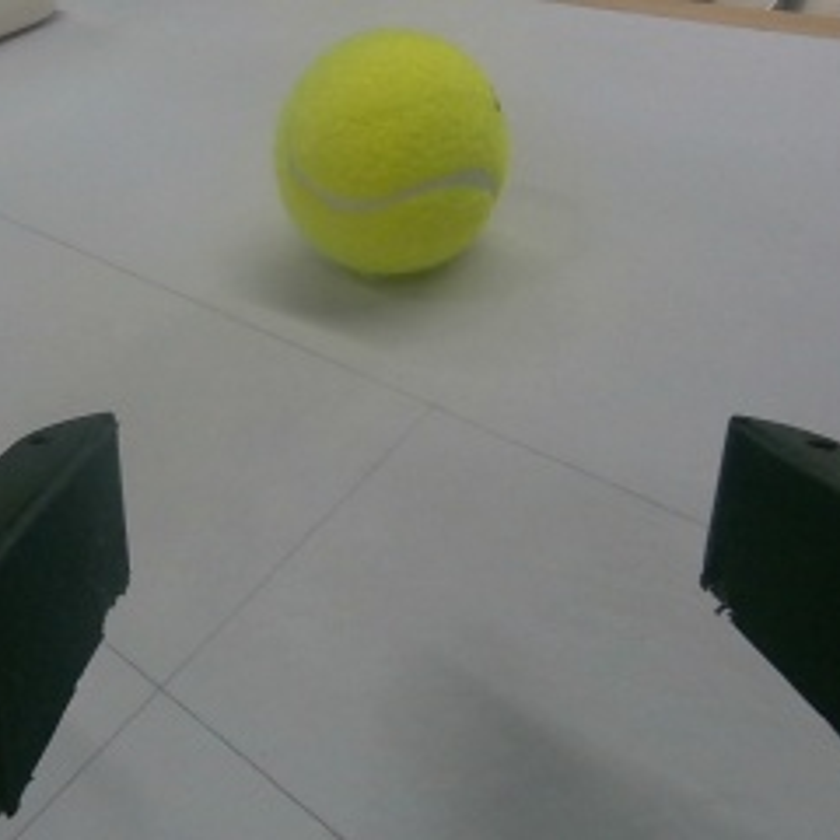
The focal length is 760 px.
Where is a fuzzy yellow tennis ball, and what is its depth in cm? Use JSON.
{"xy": [390, 145], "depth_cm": 18.9}
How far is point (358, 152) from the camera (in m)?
0.19
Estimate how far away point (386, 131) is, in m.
0.19
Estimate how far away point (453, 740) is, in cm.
13.1
